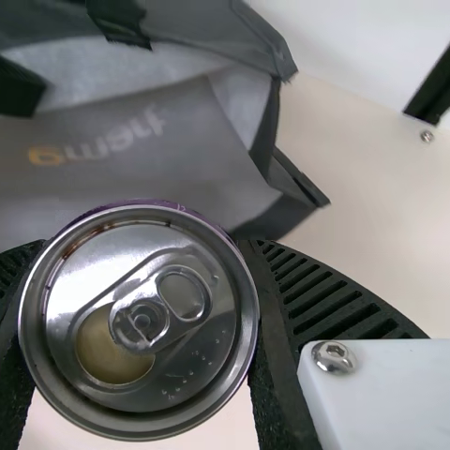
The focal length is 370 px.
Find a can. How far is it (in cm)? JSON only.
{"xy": [139, 309], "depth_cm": 8.2}
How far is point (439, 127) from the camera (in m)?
0.419
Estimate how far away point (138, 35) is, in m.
0.220
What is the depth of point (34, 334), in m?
0.083
